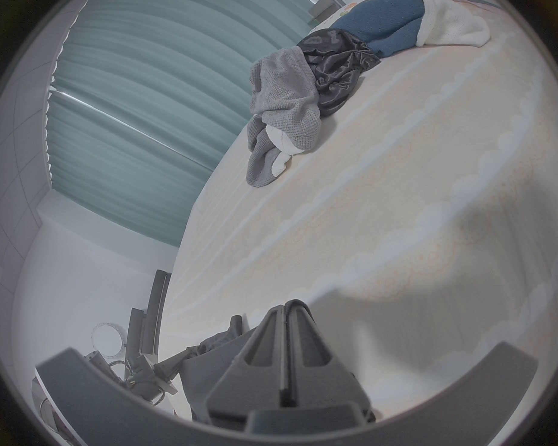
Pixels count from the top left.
Q: Pixel (289, 212) is how far from the camera? Round it.
A: The camera is 18 centimeters from pixel (289, 212).
Q: How far away does pixel (139, 245) sit from the point where this was shot? Round it.
A: 190 centimeters from the camera.
Q: Report the depth value at pixel (352, 353). Round it.
A: Close to 7 centimeters.
Q: Estimate the depth separation of pixel (248, 258) relative to pixel (416, 280). Round it.
A: My estimate is 14 centimeters.
Q: Camera-to-pixel (416, 284) range? Round it.
A: It's about 6 centimeters away.
